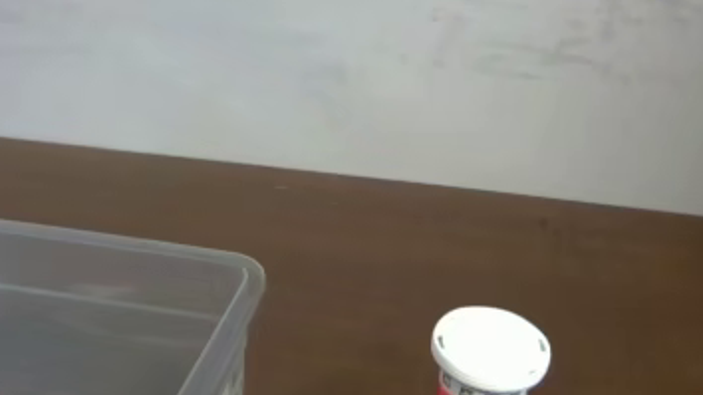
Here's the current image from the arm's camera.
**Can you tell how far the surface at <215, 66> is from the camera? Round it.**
I'd estimate 24 in.

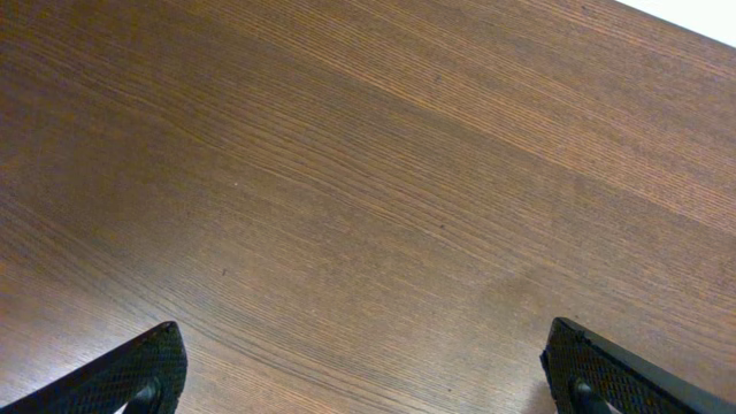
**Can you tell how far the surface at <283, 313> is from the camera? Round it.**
I'd estimate 13 in.

